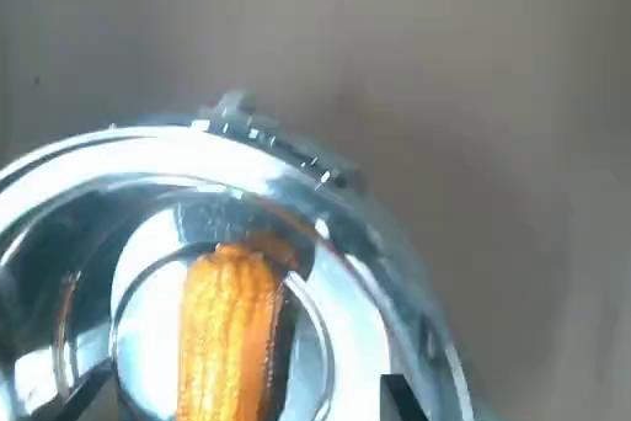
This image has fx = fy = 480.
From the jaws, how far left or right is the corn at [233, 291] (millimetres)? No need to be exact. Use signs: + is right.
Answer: -12
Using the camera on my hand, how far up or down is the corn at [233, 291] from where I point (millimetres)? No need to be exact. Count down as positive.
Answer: -11
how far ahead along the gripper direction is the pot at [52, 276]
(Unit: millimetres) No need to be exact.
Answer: 106
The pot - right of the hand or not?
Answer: no
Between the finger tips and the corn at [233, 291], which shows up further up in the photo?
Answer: the corn at [233, 291]
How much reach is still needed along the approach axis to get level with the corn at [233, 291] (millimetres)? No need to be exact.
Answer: 67
